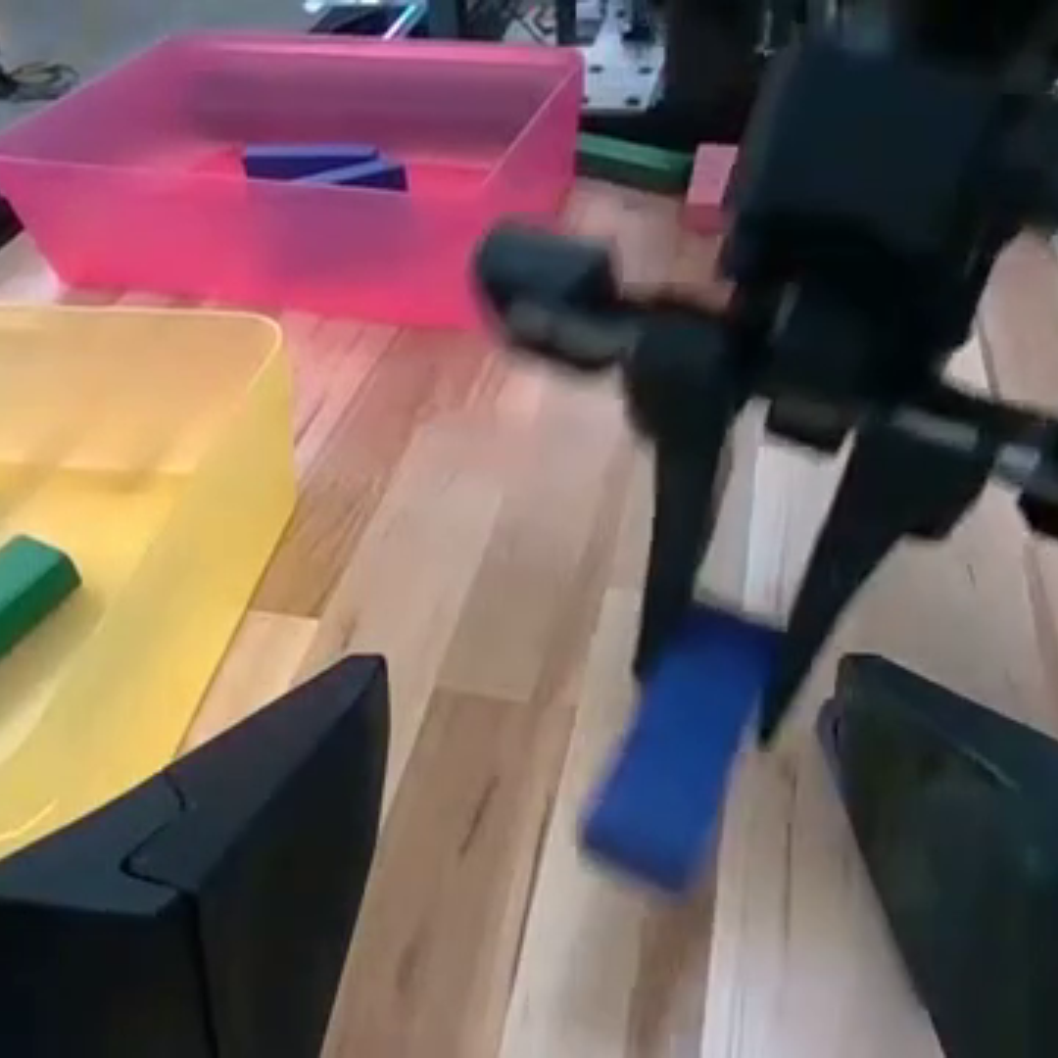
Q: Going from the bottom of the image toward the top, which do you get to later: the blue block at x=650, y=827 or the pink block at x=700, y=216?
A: The pink block.
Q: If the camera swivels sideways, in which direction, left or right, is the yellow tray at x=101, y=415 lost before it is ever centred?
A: Right.
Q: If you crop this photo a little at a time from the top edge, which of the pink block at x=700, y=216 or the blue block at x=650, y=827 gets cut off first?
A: The pink block.
